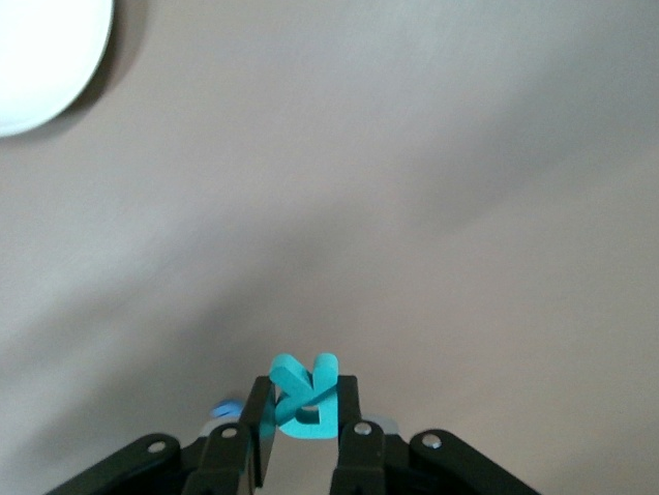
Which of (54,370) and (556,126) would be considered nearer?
(556,126)

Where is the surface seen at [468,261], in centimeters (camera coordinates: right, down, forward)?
(11.1, 1.1, 32.0)

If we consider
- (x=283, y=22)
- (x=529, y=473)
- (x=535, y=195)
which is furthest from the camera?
(x=529, y=473)

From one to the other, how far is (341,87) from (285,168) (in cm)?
7.1

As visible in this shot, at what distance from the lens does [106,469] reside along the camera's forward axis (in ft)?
0.323

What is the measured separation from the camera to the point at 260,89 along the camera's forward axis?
0.940 feet

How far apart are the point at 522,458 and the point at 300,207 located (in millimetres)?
314

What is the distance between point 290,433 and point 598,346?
0.308 meters

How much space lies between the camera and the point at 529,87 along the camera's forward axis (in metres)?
0.283

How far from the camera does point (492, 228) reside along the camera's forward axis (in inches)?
12.27

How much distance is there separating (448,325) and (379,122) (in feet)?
0.573

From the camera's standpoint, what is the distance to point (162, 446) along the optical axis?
0.107 metres

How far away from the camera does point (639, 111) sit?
0.940ft

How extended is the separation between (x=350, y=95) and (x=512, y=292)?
20.3cm

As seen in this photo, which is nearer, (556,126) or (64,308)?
(556,126)

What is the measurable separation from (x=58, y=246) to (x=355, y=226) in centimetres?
23.9

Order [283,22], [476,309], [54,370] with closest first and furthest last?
[283,22], [476,309], [54,370]

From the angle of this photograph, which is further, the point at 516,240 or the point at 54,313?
the point at 54,313

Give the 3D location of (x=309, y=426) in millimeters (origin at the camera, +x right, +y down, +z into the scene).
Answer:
(-7, 68, 151)

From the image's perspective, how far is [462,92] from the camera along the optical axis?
28.5 centimetres

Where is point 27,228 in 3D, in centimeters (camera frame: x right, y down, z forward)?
(-24.0, -1.5, 31.7)

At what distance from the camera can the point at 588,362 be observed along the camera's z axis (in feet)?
1.126

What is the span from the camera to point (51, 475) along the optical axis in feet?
1.262
